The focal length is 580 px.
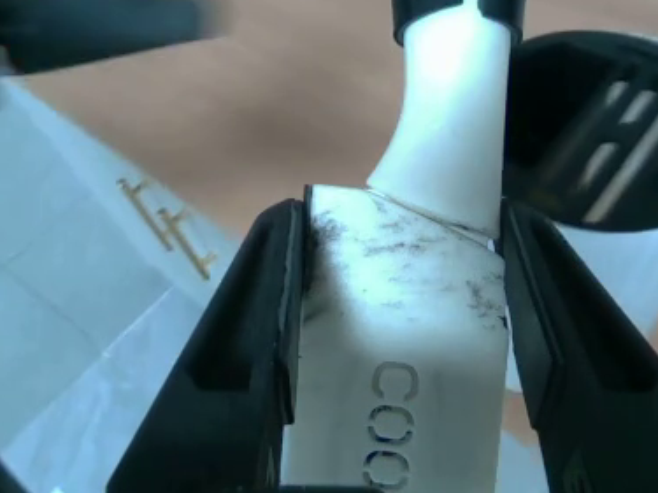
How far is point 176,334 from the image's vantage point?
140.3 centimetres

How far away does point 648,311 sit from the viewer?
30.5 centimetres

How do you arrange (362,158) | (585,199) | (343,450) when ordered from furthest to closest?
(362,158)
(585,199)
(343,450)

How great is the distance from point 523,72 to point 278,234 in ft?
0.841

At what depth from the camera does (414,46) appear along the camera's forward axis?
13.7cm

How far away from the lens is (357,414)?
0.122m

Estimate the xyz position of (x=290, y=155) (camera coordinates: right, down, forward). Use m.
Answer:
(-0.040, -0.097, 0.607)

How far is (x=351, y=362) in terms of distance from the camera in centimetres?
12.2

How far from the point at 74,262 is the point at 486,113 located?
3.927ft

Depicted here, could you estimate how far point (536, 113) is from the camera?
0.313m

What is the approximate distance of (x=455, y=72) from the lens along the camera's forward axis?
13.2cm

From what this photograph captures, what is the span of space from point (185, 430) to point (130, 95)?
0.718 meters

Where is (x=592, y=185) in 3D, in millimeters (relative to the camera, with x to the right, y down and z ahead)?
(130, -30, 275)

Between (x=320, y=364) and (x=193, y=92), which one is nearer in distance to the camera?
(x=320, y=364)

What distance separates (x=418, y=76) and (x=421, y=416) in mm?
79

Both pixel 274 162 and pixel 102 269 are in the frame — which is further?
pixel 102 269

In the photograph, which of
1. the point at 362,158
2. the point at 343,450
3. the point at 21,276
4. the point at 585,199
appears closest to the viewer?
the point at 343,450

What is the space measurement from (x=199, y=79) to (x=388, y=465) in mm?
669

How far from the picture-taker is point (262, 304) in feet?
0.332

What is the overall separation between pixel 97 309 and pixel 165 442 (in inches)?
51.90

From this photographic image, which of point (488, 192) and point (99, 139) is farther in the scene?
point (99, 139)

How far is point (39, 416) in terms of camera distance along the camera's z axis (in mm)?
1366

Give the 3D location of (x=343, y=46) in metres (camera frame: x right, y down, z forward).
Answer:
(0.018, -0.249, 0.704)
